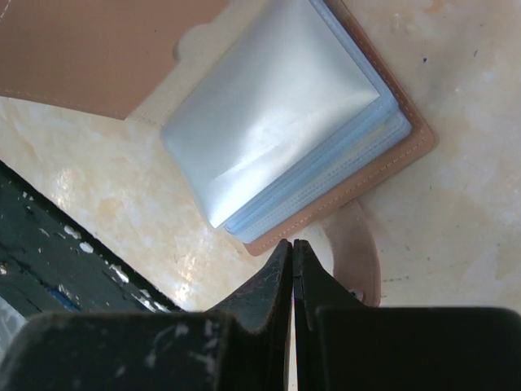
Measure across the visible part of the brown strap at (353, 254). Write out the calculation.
Real size ≈ 1.9 cm
Edge pixels: (334, 259), (376, 250)
Size in the image = √((376 - 334)² + (259 - 250)²) = 43 px
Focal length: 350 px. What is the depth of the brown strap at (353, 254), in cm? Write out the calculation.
Distance from the camera = focal length · real size / size in the image = 350 · 1.9 / 43 = 15.5 cm
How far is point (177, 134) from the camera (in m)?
0.159
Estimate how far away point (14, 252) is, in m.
0.272
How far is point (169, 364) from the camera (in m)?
0.031
